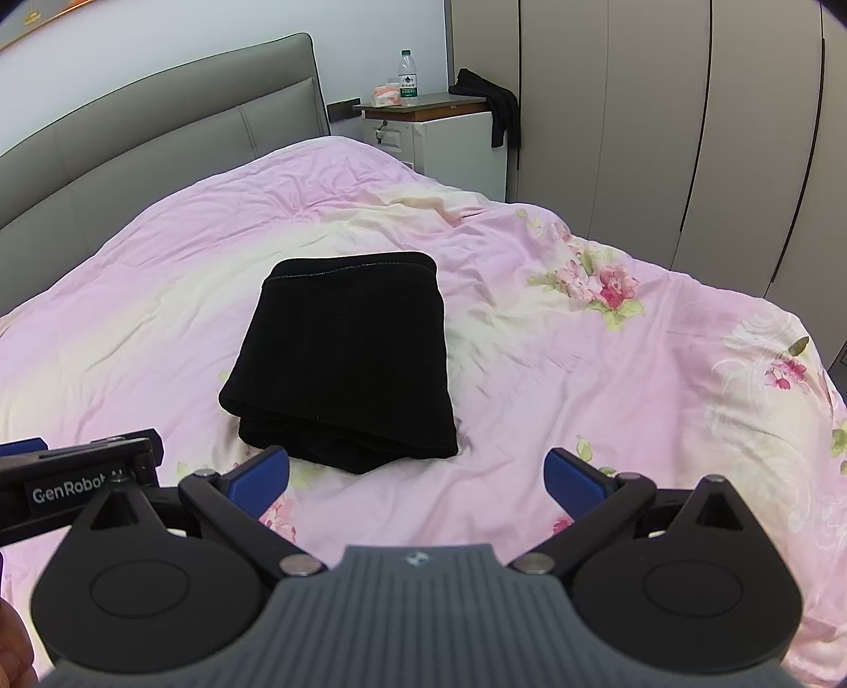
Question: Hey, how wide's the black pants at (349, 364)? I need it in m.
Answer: roughly 0.250m

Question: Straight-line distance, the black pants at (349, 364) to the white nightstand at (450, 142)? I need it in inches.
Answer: roughly 52.6in

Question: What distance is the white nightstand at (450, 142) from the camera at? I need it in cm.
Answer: roughly 142.1cm

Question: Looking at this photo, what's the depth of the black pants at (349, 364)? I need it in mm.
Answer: roughly 421mm

